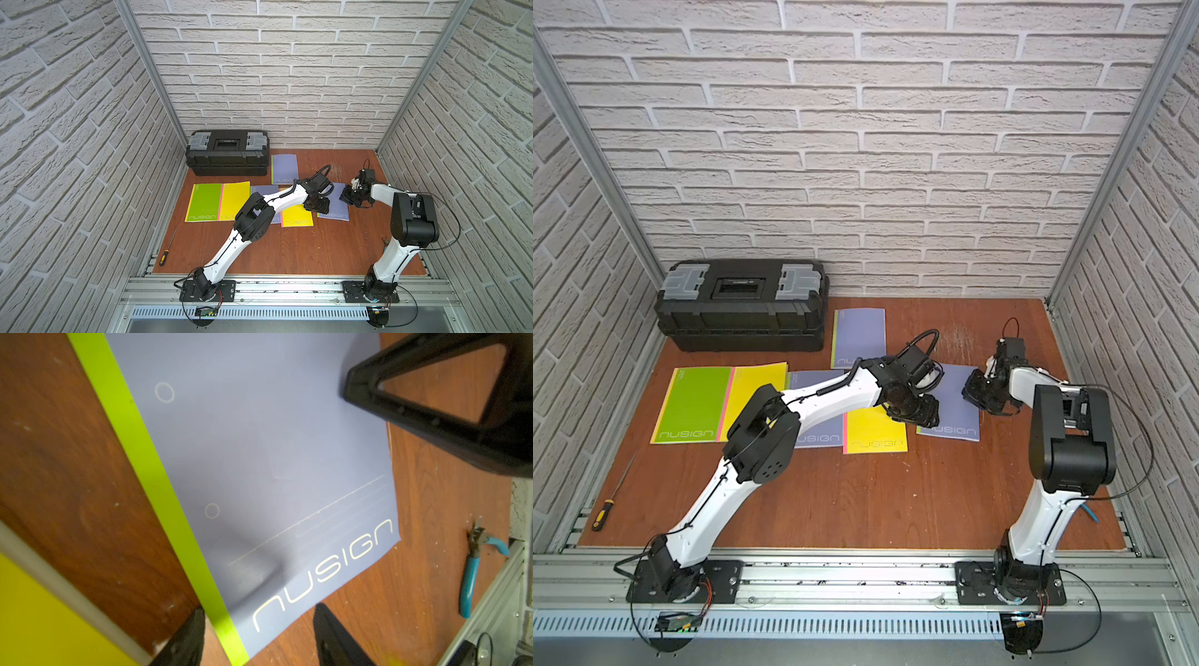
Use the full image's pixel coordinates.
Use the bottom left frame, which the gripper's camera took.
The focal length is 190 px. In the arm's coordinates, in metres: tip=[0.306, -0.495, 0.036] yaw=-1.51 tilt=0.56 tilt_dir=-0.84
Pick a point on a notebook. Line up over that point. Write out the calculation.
Notebook: at (274, 462)
Going straight down, the gripper lands at: (252, 592)
Gap right in the picture: about 0.011 m
Gap up in the picture: about 0.068 m
Picture right, in the arm's axes = (cos(yaw), sin(yaw)) = (cos(-1.51), sin(-1.51)) = (0.061, -0.998)
Picture up, in the arm's axes = (-sin(yaw), cos(yaw)) = (0.998, 0.061)
Move = gap right * picture right + gap up * picture up = 0.011 * (0.061, -0.998) + 0.068 * (0.998, 0.061) = (0.069, -0.007) m
Target = tip + move = (0.306, -0.495) + (0.069, -0.007) = (0.375, -0.502) m
Distance to move = sqrt(0.069^2 + (-0.007)^2) = 0.069 m
Lined up to begin with (within 0.02 m)? 0.069 >= 0.02, so no
